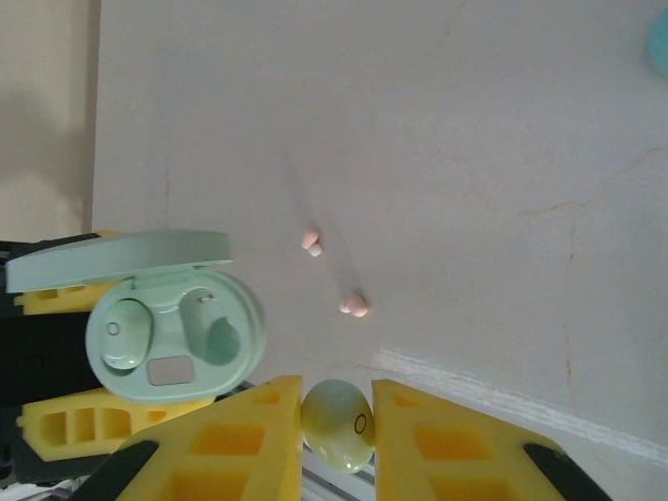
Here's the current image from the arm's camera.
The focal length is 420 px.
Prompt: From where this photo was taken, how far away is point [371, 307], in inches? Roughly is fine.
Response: 14 in

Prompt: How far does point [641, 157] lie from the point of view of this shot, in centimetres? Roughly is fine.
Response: 25 cm

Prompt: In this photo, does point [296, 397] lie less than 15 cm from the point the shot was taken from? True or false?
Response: True

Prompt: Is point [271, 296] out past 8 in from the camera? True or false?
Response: True

